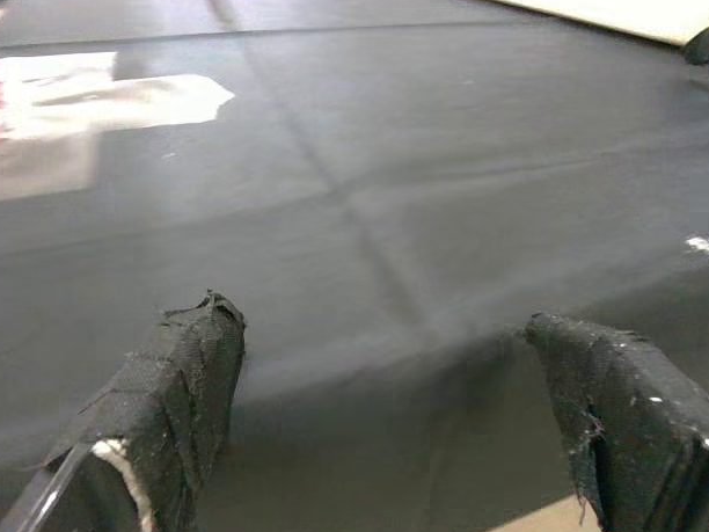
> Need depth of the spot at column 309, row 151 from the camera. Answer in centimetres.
20 cm
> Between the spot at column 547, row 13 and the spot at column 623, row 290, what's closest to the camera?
the spot at column 623, row 290
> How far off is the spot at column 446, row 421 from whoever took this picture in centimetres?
11 cm
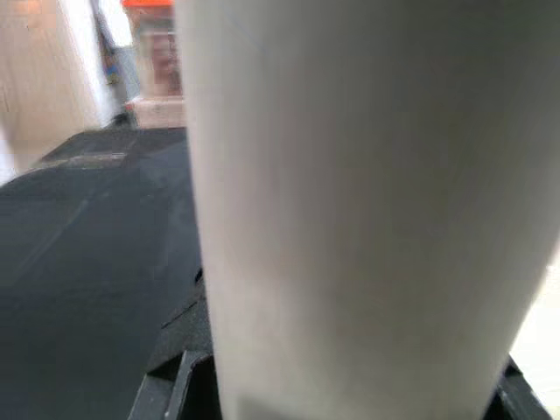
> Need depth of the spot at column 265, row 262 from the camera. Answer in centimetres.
5 cm
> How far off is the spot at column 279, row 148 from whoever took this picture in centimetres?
5 cm
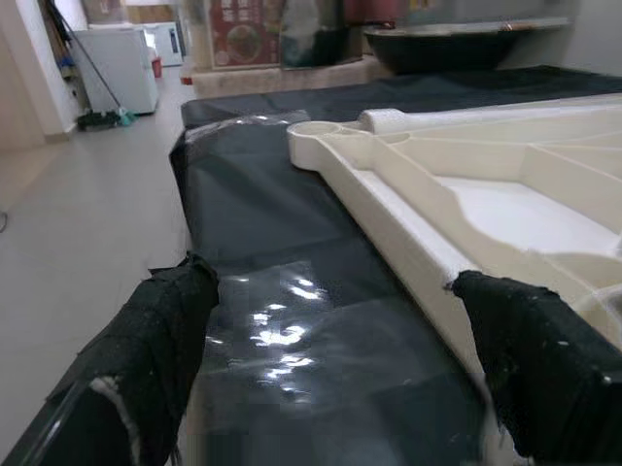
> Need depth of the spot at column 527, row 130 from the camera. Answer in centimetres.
34 cm
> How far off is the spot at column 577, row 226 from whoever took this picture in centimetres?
26 cm
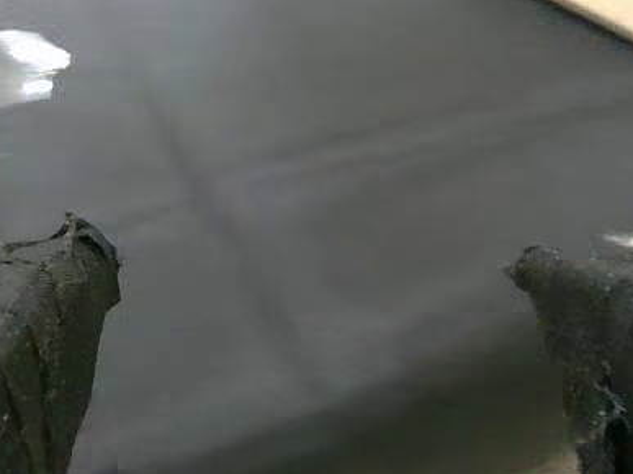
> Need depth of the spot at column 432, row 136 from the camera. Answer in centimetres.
25 cm
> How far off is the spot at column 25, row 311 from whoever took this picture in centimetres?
7 cm
